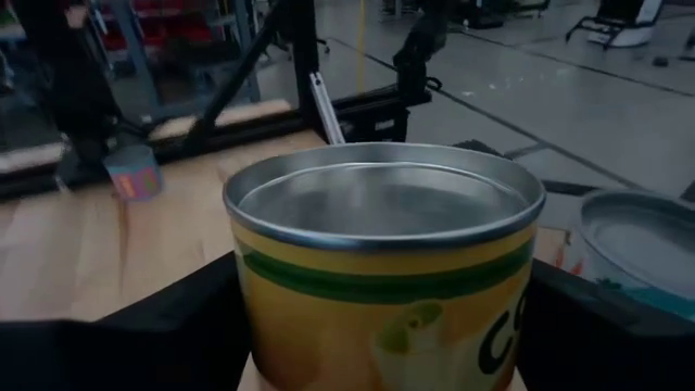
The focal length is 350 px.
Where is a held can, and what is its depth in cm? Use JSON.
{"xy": [386, 273], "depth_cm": 6.0}
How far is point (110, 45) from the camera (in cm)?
340.5
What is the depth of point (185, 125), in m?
0.716
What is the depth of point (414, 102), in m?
0.766
